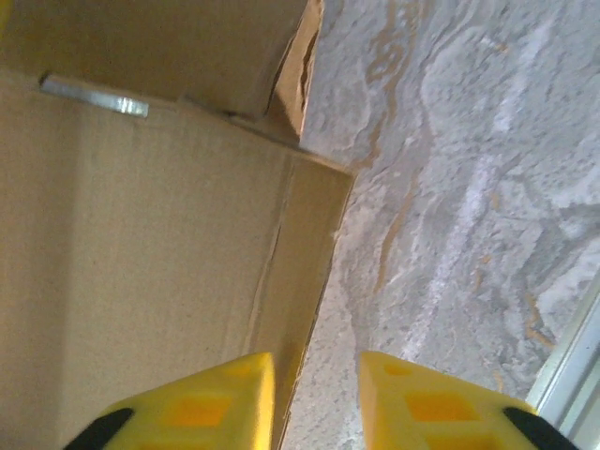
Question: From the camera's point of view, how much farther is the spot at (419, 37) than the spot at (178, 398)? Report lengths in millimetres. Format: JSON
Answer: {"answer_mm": 38}

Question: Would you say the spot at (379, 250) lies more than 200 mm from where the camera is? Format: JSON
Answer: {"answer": false}

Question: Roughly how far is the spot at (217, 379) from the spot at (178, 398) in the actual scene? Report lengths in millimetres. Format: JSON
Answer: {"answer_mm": 9}

